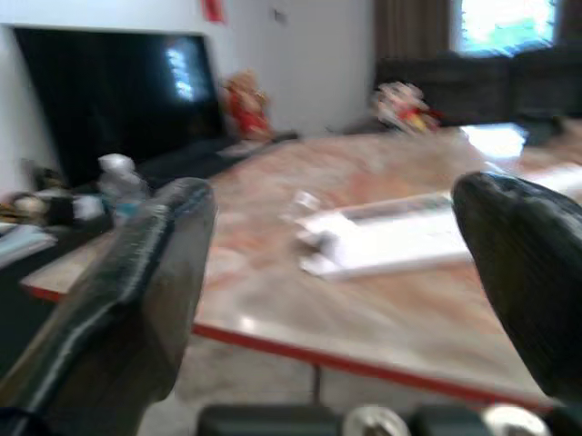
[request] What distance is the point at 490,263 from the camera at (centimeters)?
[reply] 8.4 centimeters.
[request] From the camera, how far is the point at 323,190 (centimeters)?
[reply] 66.9 centimeters.
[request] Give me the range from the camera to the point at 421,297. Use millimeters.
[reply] 334 millimeters.
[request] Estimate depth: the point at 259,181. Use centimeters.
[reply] 79.6 centimeters.
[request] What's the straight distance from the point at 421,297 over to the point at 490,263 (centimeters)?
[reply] 26.9 centimeters.
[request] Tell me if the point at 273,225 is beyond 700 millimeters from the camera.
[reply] No.
